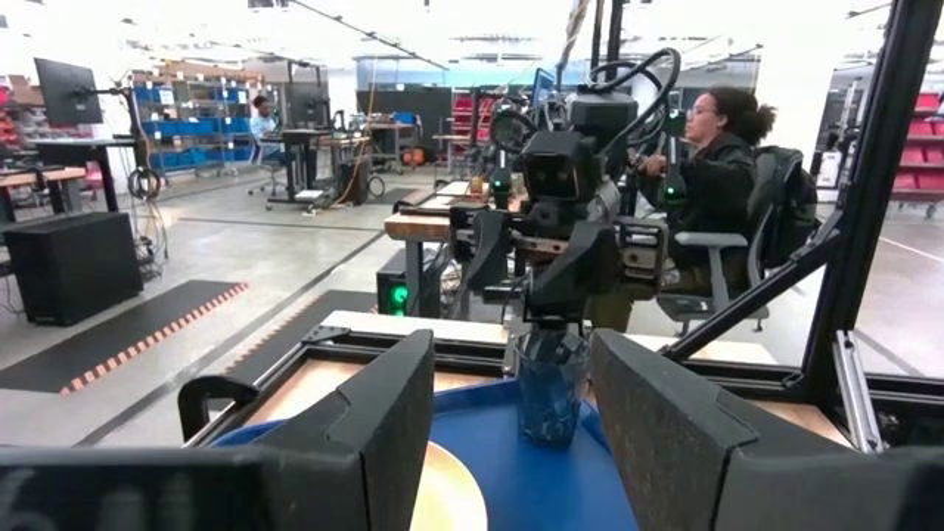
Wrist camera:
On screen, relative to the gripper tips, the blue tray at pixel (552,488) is lower.
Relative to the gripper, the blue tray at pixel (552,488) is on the right.
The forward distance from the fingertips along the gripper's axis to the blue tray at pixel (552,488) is 287 mm.
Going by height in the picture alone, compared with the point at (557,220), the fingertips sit lower.
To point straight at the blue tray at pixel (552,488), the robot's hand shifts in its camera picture down.
